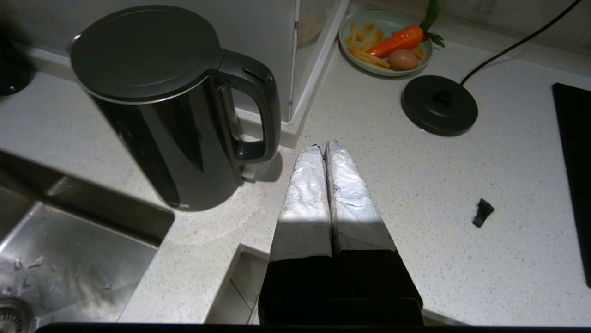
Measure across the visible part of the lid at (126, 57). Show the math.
True size ≈ 12.1 cm
Edges: (73, 68), (217, 39)
Size in pixels = √((217 - 73)² + (68 - 39)²) = 147 px
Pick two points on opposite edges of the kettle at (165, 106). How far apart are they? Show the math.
True size ≈ 14.0 cm
Edges: (120, 139), (240, 53)
Size in pixels = √((240 - 120)² + (139 - 53)²) = 148 px
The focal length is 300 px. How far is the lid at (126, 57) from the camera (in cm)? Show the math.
Depth = focal length × true size / size in pixels = 300 × 12.1 / 147 = 24.7 cm
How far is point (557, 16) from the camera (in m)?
0.584
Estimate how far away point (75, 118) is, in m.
0.483
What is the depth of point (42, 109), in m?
0.485
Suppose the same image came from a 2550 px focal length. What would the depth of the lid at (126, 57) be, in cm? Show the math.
Depth = focal length × true size / size in pixels = 2550 × 12.1 / 147 = 209.9 cm
